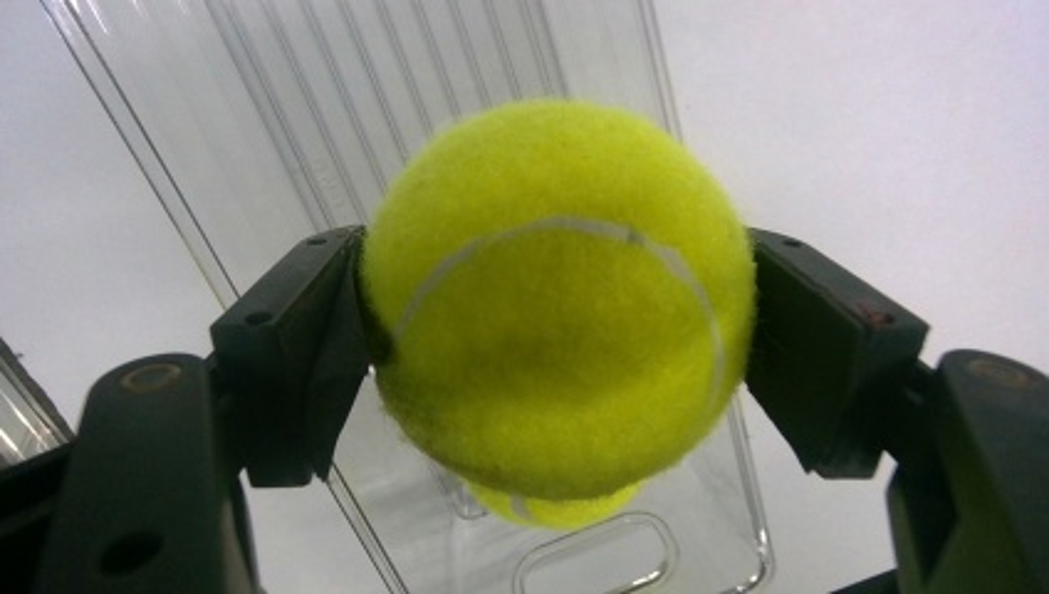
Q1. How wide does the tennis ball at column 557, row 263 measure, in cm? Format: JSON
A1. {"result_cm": 6.6}

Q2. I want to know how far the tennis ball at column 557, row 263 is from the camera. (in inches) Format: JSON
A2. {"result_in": 3.1}

